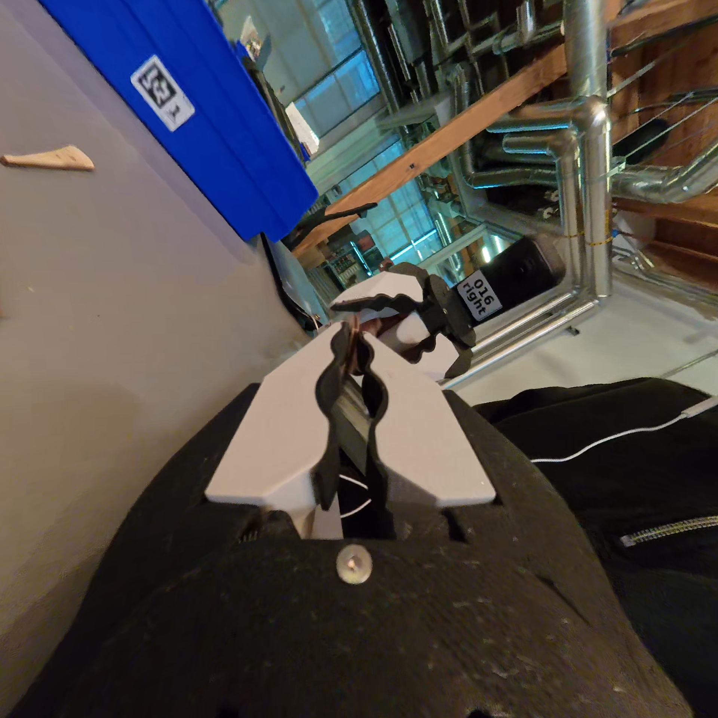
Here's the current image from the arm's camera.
<question>the depth at the spot at <146, 470>? Reply in plain English.</question>
<answer>About 11.0 cm.</answer>
<question>So how far away from us is the spot at <678, 678> in this picture? Reply in plain English.</question>
<answer>14.5 cm, roughly.</answer>
<question>Say which is more distant from the camera: the spot at <110, 518> or the spot at <220, 310>. Reply in plain English.</question>
<answer>The spot at <220, 310>, it's more distant.</answer>
